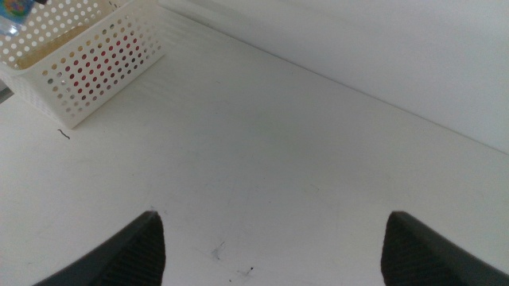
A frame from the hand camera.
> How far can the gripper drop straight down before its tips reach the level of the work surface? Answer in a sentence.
To bring its tips level with the work surface, the hand must descend 34.2cm.
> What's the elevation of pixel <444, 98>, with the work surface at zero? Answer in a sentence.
Pixel <444, 98> is 5.7cm above the work surface.
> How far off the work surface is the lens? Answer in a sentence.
The camera is 45.7cm above the work surface.
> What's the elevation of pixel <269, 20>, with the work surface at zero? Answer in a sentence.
Relative to the work surface, the height of pixel <269, 20> is 7.2cm.
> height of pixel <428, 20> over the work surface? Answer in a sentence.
Pixel <428, 20> is 16.9cm above the work surface.
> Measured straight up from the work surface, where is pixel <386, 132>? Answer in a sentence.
Pixel <386, 132> is 0.0cm above the work surface.
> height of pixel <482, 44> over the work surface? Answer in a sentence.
Relative to the work surface, the height of pixel <482, 44> is 16.2cm.
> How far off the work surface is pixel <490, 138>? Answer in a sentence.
Relative to the work surface, the height of pixel <490, 138> is 1.8cm.
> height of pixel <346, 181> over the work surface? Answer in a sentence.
Relative to the work surface, the height of pixel <346, 181> is 0.0cm.
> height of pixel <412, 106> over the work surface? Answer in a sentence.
Relative to the work surface, the height of pixel <412, 106> is 1.6cm.
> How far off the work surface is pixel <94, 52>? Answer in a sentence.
Relative to the work surface, the height of pixel <94, 52> is 11.2cm.
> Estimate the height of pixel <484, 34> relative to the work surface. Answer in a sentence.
Pixel <484, 34> is 17.6cm above the work surface.
